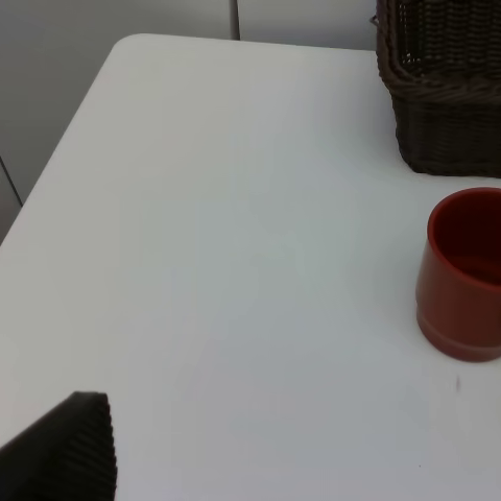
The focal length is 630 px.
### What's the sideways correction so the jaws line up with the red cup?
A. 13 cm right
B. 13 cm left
A

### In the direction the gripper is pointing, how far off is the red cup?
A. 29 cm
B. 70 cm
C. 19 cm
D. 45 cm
A

